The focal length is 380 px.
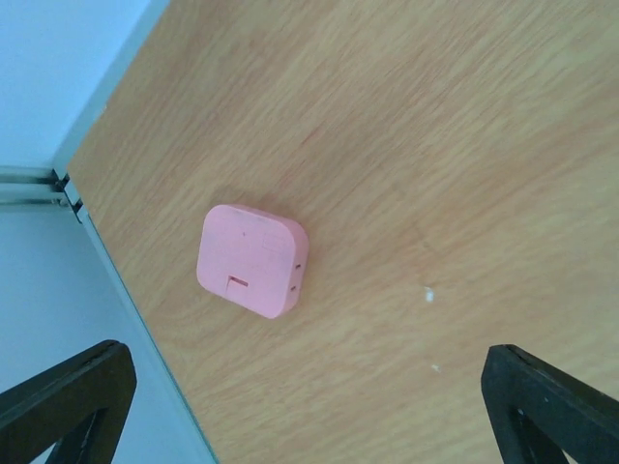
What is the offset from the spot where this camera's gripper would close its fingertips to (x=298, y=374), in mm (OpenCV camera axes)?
(-5, 52, 127)

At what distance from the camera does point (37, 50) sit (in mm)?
261

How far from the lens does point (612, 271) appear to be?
149 mm

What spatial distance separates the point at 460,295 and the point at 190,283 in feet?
0.57

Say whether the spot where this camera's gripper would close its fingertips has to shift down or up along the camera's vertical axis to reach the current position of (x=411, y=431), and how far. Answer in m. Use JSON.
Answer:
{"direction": "down", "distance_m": 0.070}

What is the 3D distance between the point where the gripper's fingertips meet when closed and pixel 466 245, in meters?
0.11

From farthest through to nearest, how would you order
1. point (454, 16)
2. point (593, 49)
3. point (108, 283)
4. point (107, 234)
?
point (108, 283) > point (107, 234) > point (454, 16) > point (593, 49)

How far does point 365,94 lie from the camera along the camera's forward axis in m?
0.19

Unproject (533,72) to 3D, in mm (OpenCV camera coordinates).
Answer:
(95, -66, 157)

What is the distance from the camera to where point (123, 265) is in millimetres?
292

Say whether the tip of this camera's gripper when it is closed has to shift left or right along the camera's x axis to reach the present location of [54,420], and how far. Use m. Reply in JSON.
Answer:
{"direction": "left", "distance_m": 0.046}

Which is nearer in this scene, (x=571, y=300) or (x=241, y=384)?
(x=571, y=300)

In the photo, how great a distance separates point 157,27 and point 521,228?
25.8 centimetres

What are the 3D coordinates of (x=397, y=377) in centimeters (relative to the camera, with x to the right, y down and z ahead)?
(4.7, 7.6, 19.4)

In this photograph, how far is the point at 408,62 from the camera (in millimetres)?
181

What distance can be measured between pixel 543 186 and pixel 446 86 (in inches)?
2.41

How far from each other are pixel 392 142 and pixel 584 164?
0.08 m

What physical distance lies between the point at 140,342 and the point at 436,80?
0.982 ft

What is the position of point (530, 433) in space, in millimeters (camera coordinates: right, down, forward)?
(48, 43, 80)

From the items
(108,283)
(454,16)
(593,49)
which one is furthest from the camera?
(108,283)

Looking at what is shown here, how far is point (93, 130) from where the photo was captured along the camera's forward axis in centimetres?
29.9

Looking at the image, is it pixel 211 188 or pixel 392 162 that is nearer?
pixel 392 162

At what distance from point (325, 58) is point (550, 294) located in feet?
0.52

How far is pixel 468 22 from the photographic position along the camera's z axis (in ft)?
0.55

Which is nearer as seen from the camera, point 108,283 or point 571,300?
point 571,300

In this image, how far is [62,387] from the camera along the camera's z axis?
0.228 feet

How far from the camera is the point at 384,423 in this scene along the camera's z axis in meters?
0.20
